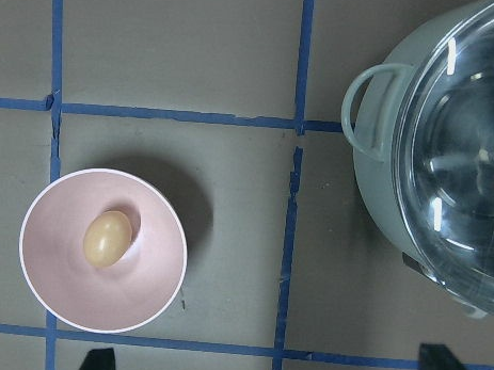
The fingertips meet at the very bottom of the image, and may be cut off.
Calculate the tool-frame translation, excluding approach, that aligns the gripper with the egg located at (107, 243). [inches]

left 5.0, down 1.4

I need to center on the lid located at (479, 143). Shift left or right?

right

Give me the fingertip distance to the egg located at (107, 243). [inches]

13.3

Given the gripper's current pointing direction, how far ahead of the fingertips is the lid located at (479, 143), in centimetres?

29.3

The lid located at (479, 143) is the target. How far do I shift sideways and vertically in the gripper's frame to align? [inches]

right 8.4, up 2.3

